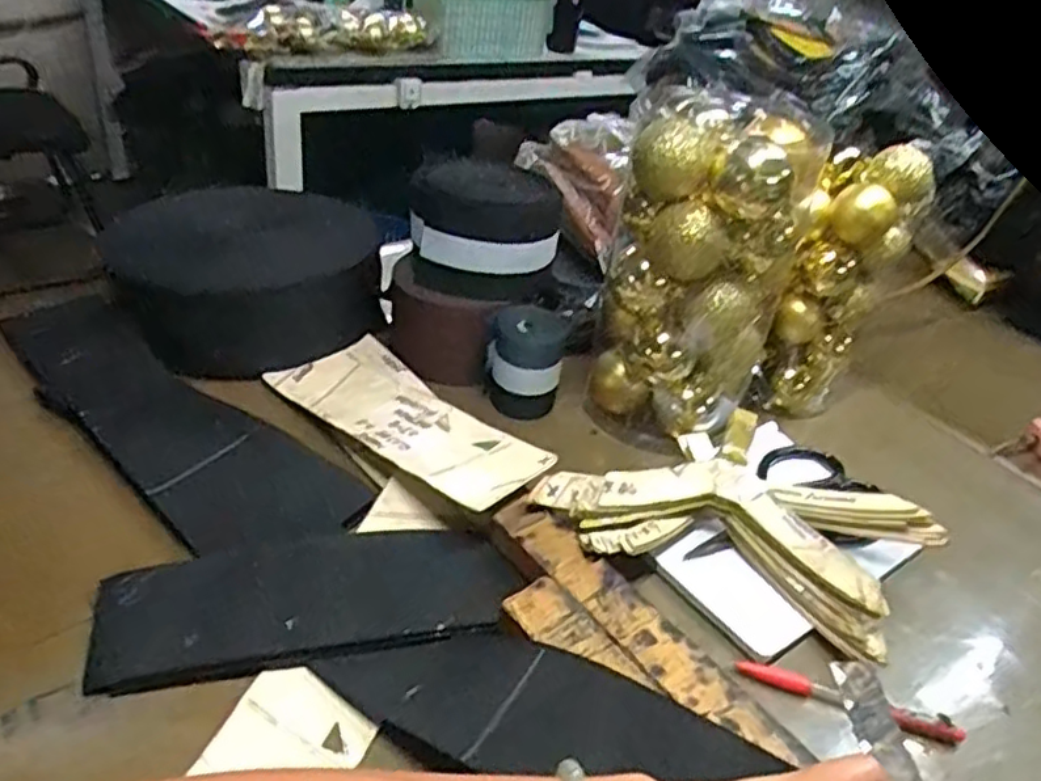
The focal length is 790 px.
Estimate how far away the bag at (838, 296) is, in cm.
67.3
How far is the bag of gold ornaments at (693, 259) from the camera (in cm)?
62.9
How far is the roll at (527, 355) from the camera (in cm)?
66.7
